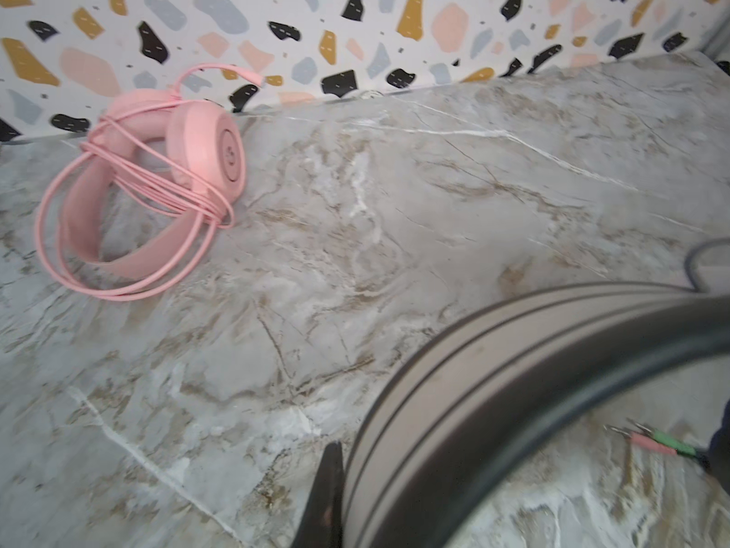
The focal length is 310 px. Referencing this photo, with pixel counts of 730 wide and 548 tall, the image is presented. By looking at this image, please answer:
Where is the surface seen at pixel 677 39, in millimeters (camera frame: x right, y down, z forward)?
(543, -380, 571)

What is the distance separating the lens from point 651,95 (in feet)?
1.641

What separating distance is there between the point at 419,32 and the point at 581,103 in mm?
267

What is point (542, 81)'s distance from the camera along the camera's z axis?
51.5 centimetres

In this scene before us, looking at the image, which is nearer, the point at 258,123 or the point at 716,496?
the point at 716,496

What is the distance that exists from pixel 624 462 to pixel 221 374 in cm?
36.3

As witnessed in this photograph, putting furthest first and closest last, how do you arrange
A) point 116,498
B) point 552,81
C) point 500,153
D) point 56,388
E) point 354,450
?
1. point 552,81
2. point 500,153
3. point 56,388
4. point 116,498
5. point 354,450

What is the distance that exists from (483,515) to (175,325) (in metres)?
0.323

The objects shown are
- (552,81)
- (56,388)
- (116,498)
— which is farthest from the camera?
(552,81)

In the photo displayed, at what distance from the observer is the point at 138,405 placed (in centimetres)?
26.9

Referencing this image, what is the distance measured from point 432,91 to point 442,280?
0.316 meters

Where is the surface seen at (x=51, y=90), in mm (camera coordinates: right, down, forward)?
(-419, -229, 411)

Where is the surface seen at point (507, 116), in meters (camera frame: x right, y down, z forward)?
(0.209, -0.215, 0.470)

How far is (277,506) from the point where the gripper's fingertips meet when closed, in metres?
0.200

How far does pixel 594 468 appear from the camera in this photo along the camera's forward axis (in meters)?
0.257

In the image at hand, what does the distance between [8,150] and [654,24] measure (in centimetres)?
99.6

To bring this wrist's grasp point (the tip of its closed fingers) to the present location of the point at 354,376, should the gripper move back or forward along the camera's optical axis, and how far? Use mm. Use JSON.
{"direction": "forward", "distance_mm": 195}

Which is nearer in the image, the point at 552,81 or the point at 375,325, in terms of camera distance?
the point at 375,325

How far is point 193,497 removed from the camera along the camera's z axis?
23.9 cm

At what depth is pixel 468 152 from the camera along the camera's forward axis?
432 mm

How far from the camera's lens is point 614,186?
0.409 metres

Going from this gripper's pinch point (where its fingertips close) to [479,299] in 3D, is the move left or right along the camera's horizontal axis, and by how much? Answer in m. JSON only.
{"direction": "right", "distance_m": 0.123}

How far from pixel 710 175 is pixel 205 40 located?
0.683 m

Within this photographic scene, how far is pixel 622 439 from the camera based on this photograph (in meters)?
0.268

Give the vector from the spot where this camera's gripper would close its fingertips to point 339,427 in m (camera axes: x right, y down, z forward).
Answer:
(-0.020, 0.072, 0.174)

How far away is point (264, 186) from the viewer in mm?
395

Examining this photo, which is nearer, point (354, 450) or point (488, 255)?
point (354, 450)
